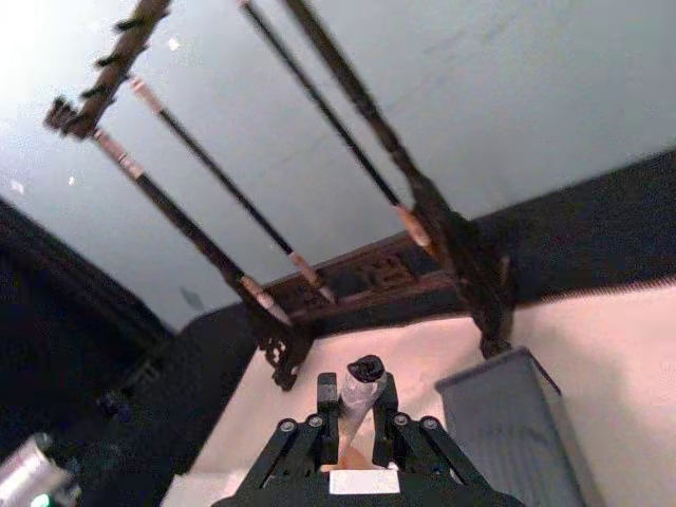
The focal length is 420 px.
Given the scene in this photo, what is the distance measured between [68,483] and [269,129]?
436mm

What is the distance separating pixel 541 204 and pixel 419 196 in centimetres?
20.2

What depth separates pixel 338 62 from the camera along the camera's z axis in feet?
0.811

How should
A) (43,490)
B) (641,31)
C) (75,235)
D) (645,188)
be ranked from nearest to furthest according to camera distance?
1. (641,31)
2. (645,188)
3. (43,490)
4. (75,235)

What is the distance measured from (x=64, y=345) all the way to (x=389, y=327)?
839 millimetres

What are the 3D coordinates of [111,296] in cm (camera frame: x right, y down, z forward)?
(-53.5, 10.1, 98.7)

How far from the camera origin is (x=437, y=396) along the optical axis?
12.63 inches

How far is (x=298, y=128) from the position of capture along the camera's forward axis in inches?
19.50

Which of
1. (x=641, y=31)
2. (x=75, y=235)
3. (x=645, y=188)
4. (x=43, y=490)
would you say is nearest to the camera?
(x=641, y=31)

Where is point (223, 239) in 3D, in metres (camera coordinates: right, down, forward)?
(-0.192, -0.025, 0.712)

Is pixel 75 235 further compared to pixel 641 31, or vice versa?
pixel 75 235

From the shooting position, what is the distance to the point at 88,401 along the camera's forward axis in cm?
92.3

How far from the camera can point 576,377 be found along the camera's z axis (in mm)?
259

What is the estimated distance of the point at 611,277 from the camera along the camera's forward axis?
0.299m

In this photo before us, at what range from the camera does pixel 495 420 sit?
22.2 centimetres

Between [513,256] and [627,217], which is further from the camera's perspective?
[513,256]

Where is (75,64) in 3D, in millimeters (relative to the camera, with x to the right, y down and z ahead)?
(-355, -258, 562)

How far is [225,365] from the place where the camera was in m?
0.630

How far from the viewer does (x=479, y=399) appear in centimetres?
23.9

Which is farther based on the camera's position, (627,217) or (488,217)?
(488,217)

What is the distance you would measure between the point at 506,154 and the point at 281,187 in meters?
0.292

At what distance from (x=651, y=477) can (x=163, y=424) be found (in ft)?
2.010

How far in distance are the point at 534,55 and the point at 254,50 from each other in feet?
0.916
